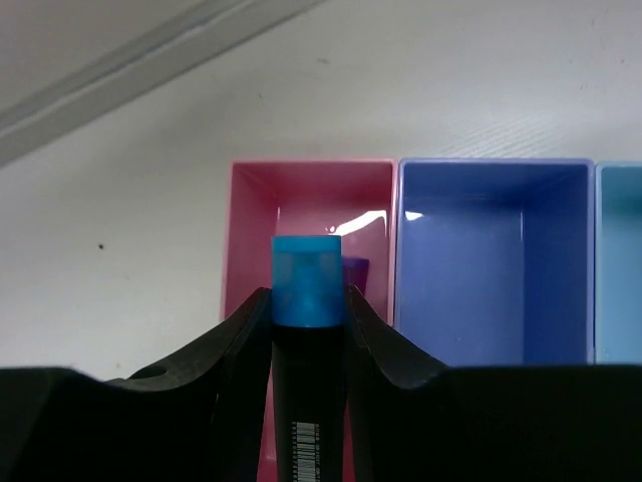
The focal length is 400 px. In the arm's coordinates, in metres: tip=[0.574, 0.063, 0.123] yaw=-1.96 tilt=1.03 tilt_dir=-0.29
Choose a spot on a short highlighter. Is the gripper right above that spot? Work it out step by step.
Short highlighter: pixel (306, 286)
Where the gripper would land: (309, 295)
Gap right in the picture ≈ 0.002 m
Gap up in the picture ≈ 0.002 m
Picture right, in the arm's axes = (cos(yaw), sin(yaw)) = (cos(-1.96), sin(-1.96)) = (-0.379, -0.925)
Picture up, in the arm's axes = (-sin(yaw), cos(yaw)) = (0.925, -0.379)
Move = gap right × picture right + gap up × picture up = 0.002 × (-0.379, -0.925) + 0.002 × (0.925, -0.379) = (0.001, -0.003) m
Goal = tip + move = (0.574, 0.063) + (0.001, -0.003) = (0.575, 0.060) m
Length of the move = √(0.001² + (-0.003)²) = 0.003 m
Lined up (within 0.02 m)? 0.003 < 0.02, so yes
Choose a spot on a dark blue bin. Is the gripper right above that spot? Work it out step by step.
Dark blue bin: pixel (492, 261)
Where the gripper would land: (309, 295)
Gap right in the picture ≈ 0.086 m
Gap up in the picture ≈ 0.018 m
Picture right, in the arm's axes = (cos(yaw), sin(yaw)) = (cos(-1.96), sin(-1.96)) = (-0.379, -0.925)
Picture up, in the arm's axes = (-sin(yaw), cos(yaw)) = (0.925, -0.379)
Move = gap right × picture right + gap up × picture up = 0.086 × (-0.379, -0.925) + 0.018 × (0.925, -0.379) = (-0.016, -0.086) m
Goal = tip + move = (0.574, 0.063) + (-0.016, -0.086) = (0.558, -0.023) m
Length of the move = √((-0.016)² + (-0.086)²) = 0.087 m
Lined up (within 0.02 m)? 0.087 ≥ 0.02, so no
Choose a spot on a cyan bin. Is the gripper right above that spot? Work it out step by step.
Cyan bin: pixel (622, 271)
Where the gripper would land: (309, 295)
Gap right in the picture ≈ 0.151 m
Gap up in the picture ≈ 0.010 m
Picture right, in the arm's axes = (cos(yaw), sin(yaw)) = (cos(-1.96), sin(-1.96)) = (-0.379, -0.925)
Picture up, in the arm's axes = (-sin(yaw), cos(yaw)) = (0.925, -0.379)
Move = gap right × picture right + gap up × picture up = 0.151 × (-0.379, -0.925) + 0.010 × (0.925, -0.379) = (-0.048, -0.143) m
Goal = tip + move = (0.574, 0.063) + (-0.048, -0.143) = (0.526, -0.080) m
Length of the move = √((-0.048)² + (-0.143)²) = 0.151 m
Lined up (within 0.02 m)? 0.151 ≥ 0.02, so no
